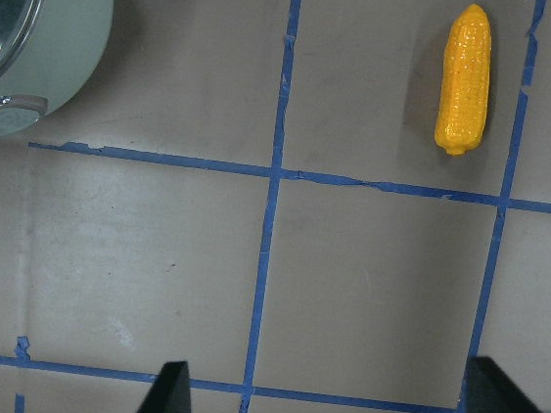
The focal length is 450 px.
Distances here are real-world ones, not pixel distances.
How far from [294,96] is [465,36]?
6.60 inches

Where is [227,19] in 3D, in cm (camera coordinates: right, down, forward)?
(-4.6, -18.2, 43.8)

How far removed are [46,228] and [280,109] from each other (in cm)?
27.0

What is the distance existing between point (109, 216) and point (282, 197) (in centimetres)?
17.9

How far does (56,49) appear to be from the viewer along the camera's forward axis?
35.5 centimetres

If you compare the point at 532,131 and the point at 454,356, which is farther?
the point at 454,356

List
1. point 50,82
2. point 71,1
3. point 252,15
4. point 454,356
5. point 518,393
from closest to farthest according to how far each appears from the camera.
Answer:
point 518,393 < point 71,1 < point 50,82 < point 252,15 < point 454,356

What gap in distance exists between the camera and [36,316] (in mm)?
491

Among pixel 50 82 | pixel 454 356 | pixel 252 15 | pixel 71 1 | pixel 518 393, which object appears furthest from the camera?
pixel 454 356

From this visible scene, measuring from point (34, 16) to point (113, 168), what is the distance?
0.172 meters

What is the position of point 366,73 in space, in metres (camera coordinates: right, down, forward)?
(0.090, -0.131, 0.442)

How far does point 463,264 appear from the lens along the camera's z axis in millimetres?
467

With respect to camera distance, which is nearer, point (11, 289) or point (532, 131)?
point (532, 131)

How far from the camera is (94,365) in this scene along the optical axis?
19.59 inches

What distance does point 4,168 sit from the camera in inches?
18.44

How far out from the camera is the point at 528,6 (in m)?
0.426

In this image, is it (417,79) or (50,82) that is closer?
(50,82)

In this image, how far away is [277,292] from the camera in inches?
18.84

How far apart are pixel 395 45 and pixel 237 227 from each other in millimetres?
241

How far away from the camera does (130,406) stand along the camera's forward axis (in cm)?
50.3

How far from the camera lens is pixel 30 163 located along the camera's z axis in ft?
1.531

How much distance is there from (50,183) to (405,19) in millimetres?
391

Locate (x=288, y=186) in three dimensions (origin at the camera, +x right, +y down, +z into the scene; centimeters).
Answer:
(1.3, -2.0, 46.1)
